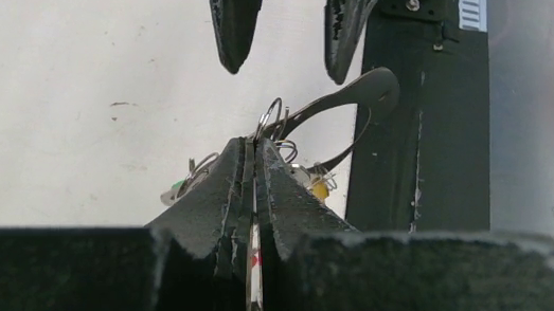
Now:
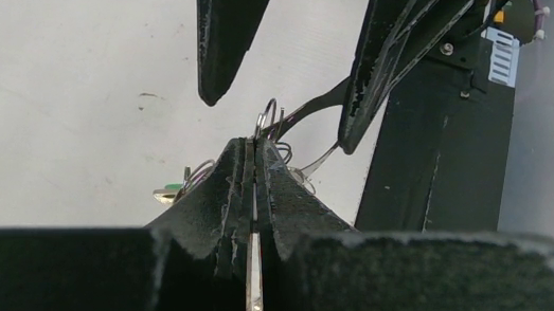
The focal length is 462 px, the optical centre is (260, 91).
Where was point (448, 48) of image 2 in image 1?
[414, 3]
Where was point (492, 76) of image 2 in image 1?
[462, 24]
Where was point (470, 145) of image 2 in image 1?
[451, 97]
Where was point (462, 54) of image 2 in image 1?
[429, 7]
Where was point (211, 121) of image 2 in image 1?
[188, 118]
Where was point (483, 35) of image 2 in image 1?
out of view
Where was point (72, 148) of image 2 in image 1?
[51, 171]
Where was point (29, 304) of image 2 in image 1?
on the gripper
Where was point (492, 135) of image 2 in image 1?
[471, 83]
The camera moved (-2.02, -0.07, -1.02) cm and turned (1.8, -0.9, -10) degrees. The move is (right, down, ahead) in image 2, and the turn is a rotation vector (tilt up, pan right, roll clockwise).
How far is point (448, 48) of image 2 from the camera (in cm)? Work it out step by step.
Match in image 1: (414, 3)
Lens distortion: small
Corrected for the turn = (414, 3) rotated by (-1.8, 0.9, 10) degrees = (433, 46)
Shift in x = 433 - 448 = -15 px
Pixels from centre = 433 - 260 = 173 px
Depth = (focal length * move right - pixels from centre * move ahead) / shift = (462 * (-2.02) - 173 * (-1.02)) / (-15) = (-933.24 - (-176.46)) / (-15) = -756.78 / (-15) = 50.5 cm
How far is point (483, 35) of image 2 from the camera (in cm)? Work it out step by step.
Match in image 1: out of view, so can't triangulate
Depth ≈ 52.5 cm
